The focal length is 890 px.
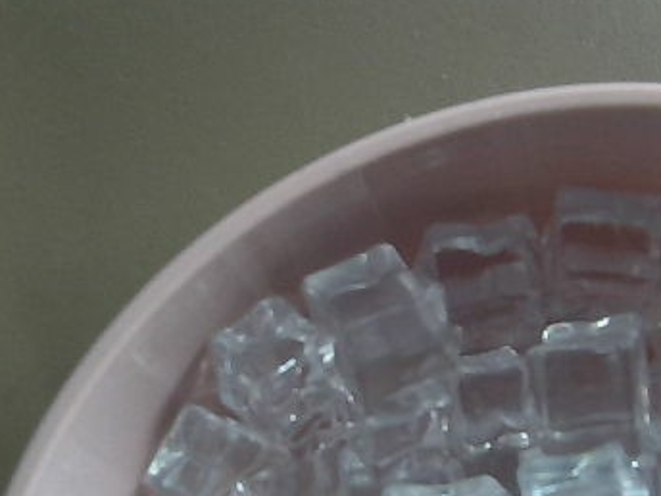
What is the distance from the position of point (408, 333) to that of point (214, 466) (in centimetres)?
4.7

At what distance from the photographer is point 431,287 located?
0.180 m

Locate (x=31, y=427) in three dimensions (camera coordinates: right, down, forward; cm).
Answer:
(-7.7, 4.7, 23.3)

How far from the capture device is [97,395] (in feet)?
0.448

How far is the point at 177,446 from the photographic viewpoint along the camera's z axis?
6.96 inches

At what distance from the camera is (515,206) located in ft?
0.580

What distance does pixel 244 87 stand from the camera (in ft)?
0.754

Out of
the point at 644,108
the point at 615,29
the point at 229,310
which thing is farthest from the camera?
the point at 615,29

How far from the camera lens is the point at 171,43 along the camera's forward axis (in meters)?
0.230

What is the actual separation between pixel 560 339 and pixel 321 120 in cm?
8.8

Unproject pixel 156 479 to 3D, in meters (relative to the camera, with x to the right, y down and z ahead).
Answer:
(-0.034, 0.046, 0.177)

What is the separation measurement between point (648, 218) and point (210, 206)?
0.359 ft

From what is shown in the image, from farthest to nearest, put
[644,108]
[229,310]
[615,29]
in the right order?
[615,29] → [229,310] → [644,108]

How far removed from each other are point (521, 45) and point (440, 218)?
73 millimetres

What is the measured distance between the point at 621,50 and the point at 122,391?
154 millimetres

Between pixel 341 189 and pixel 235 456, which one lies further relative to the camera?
pixel 235 456

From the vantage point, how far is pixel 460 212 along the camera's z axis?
0.580 feet

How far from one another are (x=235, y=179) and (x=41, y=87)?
0.177 ft

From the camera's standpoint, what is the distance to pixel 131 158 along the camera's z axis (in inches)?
9.10

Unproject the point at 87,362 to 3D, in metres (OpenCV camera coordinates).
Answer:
(-0.036, 0.017, 0.133)

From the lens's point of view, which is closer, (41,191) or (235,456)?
(235,456)

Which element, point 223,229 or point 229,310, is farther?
point 229,310

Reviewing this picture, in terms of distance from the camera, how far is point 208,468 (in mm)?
178
